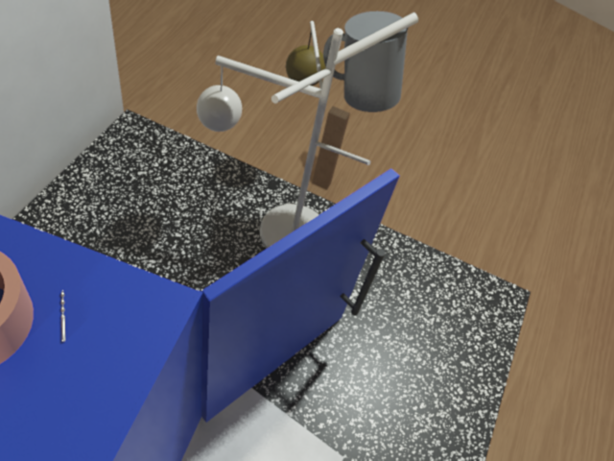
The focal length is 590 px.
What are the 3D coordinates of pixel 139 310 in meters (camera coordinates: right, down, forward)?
(-0.154, 0.074, 0.534)

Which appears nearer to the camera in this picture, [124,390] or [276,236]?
[124,390]

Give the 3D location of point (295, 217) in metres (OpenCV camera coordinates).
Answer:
(-0.019, -0.022, 1.007)

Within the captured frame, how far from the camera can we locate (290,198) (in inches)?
43.48

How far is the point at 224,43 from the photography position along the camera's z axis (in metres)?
2.805

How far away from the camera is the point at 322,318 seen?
0.881 metres

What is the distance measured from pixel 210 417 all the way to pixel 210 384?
0.124 m

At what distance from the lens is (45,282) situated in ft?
1.757

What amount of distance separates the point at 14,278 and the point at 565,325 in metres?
2.033

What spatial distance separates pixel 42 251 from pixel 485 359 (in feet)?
2.314

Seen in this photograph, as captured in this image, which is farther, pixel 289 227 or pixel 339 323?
pixel 289 227

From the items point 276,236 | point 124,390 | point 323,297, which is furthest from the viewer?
point 276,236

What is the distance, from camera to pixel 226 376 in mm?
745

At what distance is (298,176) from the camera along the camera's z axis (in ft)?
7.753

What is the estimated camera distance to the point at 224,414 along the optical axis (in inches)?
33.10

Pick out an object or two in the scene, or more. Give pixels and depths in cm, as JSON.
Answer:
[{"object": "mug", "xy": [372, 63], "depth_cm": 77.8}, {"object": "ball", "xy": [303, 63], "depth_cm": 92.5}]

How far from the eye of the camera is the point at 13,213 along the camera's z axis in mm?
1016

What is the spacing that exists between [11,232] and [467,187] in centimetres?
213.3
